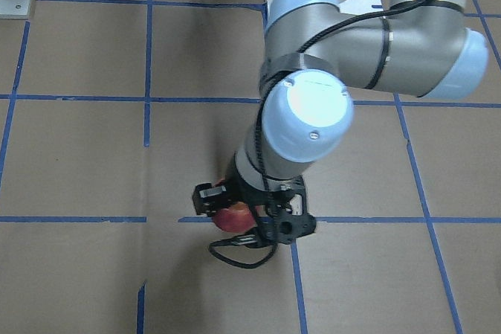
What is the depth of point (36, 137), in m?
0.924
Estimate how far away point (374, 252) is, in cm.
84.4
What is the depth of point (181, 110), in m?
0.962
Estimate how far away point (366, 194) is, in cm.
89.9
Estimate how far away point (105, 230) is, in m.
0.840
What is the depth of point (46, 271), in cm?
80.2
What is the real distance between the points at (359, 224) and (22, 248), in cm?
55.4
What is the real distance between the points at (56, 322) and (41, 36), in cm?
55.5
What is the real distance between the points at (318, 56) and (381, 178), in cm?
48.4
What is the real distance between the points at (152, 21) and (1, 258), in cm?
54.6
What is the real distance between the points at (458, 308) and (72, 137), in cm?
69.0
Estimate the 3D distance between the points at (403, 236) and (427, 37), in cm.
44.8
